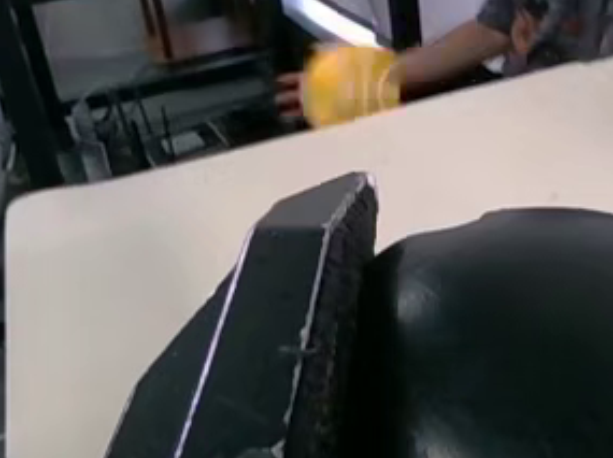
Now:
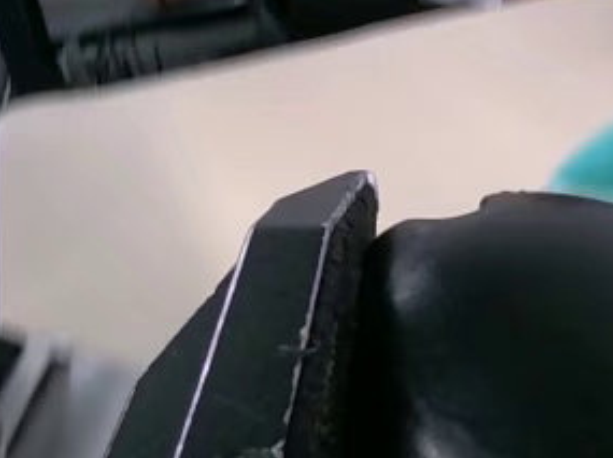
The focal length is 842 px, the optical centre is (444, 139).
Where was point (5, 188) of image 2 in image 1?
[11, 280]
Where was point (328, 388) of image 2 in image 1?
on the gripper
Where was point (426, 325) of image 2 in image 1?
on the gripper
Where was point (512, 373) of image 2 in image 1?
on the gripper
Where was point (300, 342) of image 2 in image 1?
on the gripper
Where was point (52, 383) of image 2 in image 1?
out of view
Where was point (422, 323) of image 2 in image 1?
on the gripper
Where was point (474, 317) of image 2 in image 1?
on the gripper
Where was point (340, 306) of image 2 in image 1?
on the gripper
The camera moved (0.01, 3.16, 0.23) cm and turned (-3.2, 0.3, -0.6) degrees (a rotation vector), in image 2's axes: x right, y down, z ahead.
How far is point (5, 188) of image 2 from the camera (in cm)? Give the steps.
Same point in image 1: (11, 280)
Lens distortion: too large to triangulate
Estimated depth ≈ 63.7 cm
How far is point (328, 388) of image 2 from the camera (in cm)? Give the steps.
Same point in image 1: it moves with the camera, so can't triangulate
Estimated depth ≈ 6.8 cm
